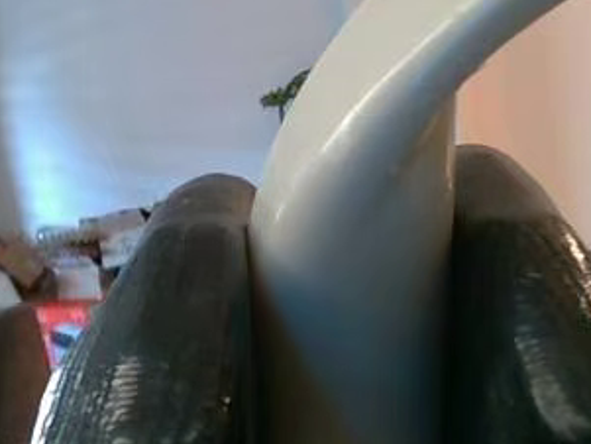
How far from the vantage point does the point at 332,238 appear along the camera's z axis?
68 millimetres

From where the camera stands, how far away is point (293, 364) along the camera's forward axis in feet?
0.242

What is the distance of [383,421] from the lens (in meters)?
0.076

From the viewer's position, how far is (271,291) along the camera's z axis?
7.2 centimetres

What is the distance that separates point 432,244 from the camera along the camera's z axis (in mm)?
71

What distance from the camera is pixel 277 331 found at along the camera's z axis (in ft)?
0.239

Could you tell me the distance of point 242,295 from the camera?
0.070m

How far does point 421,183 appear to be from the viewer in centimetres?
6.8

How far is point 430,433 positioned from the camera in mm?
79
